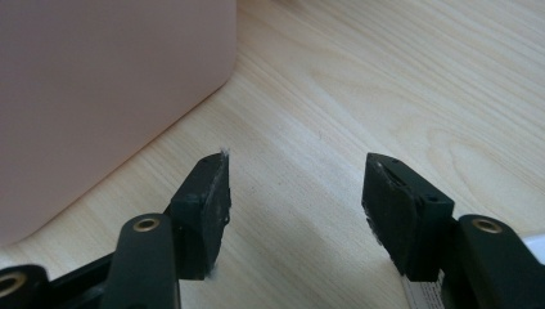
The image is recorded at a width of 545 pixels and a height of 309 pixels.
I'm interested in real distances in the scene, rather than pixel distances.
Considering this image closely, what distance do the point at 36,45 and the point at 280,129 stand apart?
0.10m

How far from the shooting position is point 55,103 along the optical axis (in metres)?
0.09

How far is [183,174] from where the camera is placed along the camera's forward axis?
0.14m

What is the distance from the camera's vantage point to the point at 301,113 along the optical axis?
0.16 metres

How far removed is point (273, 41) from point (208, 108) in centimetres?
6.3

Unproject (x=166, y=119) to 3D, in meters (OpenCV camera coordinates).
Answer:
(-0.052, -0.017, 0.136)

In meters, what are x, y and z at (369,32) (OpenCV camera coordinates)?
(0.066, -0.082, 0.187)

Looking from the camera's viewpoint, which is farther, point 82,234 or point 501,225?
point 82,234

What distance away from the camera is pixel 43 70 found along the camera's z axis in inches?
3.07

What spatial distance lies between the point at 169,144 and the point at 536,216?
0.19m

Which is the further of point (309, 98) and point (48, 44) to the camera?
point (309, 98)

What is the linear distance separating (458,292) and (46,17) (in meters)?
0.12

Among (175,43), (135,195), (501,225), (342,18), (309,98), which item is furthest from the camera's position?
(342,18)

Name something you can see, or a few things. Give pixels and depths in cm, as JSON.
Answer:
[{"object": "pink box", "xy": [109, 83], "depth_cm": 9.8}, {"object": "table", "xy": [386, 83], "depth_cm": 17.1}]

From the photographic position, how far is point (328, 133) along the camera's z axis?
153 mm

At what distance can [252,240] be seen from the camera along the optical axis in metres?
0.13

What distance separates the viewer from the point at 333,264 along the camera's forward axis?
0.12 m

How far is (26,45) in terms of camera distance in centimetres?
7.1
